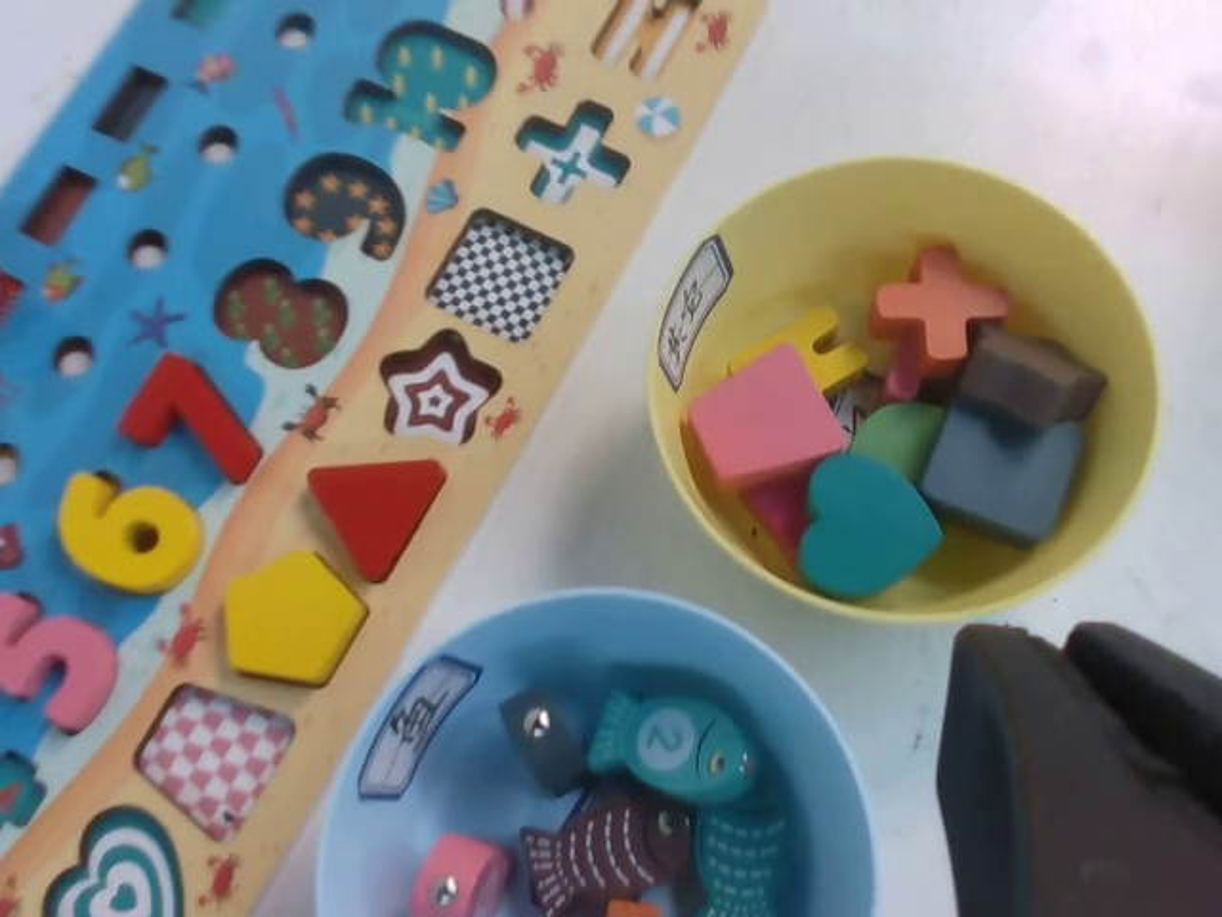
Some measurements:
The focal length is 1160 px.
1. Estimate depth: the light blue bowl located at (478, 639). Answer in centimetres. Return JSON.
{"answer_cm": 25.8}
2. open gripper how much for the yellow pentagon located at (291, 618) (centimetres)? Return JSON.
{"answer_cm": 3.5}
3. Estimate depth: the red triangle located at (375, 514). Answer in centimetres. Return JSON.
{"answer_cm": 31.0}
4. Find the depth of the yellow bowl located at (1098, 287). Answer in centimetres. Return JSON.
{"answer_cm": 27.4}
